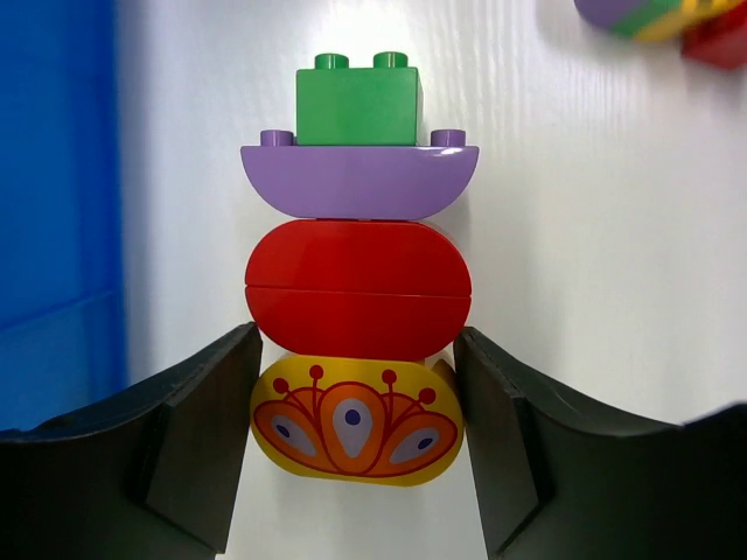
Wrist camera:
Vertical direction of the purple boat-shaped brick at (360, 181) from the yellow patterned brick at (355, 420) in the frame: up
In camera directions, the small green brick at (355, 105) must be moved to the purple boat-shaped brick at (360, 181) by 1 mm right, 19 mm down and 3 mm forward.
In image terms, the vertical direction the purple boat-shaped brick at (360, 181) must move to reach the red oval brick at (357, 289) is down.
